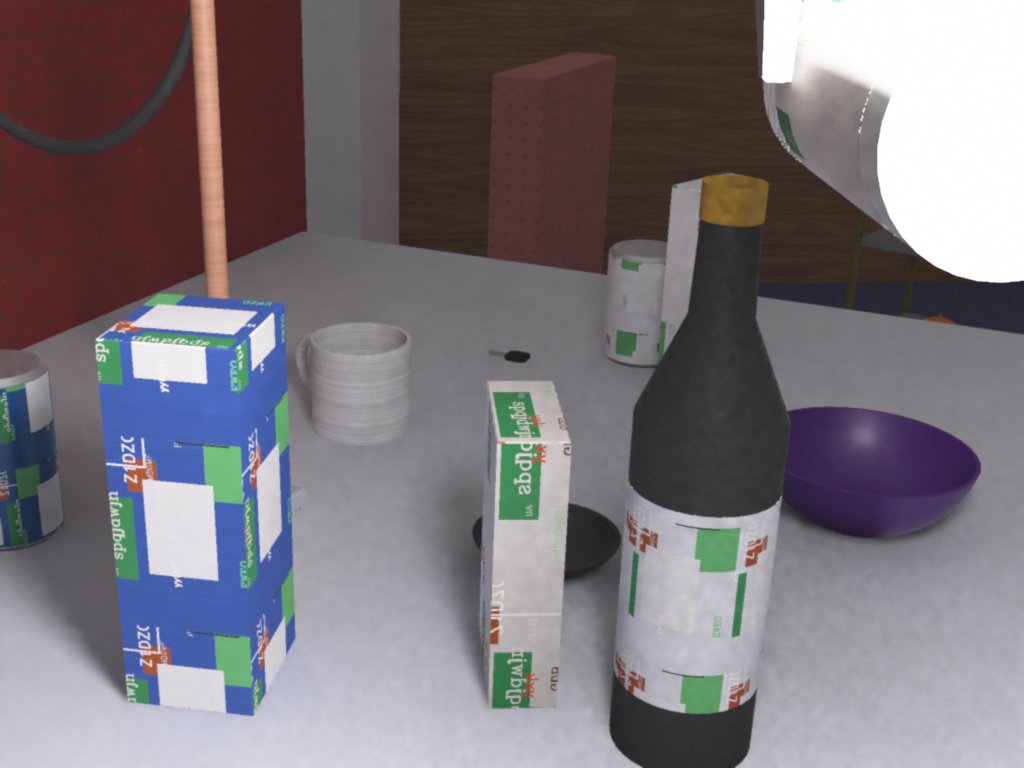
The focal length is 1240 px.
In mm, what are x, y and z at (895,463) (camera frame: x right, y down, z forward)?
(296, 61, 958)

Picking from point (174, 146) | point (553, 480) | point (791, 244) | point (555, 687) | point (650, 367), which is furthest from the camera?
point (791, 244)

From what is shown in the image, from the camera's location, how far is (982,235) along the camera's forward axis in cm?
28.5

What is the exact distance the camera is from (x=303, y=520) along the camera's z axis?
88.3cm

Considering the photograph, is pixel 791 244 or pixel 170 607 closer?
pixel 170 607

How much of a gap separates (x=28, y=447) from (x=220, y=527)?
9.65 inches

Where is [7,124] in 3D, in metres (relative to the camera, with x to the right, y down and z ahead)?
(-0.347, -0.178, 0.853)

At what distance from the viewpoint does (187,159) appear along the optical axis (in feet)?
4.519

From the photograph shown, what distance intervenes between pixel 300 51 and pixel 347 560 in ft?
2.999

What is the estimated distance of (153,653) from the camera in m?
0.665

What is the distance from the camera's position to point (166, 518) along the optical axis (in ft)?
2.079

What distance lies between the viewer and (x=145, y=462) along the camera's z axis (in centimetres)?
62.4

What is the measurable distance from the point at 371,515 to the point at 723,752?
1.134ft

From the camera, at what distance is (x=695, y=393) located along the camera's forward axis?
1.879ft

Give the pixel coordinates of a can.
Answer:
(634, 302)

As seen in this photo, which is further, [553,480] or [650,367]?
[650,367]

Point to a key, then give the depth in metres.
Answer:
[512, 355], 1.208 metres

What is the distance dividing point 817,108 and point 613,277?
2.807ft

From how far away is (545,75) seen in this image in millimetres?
2906
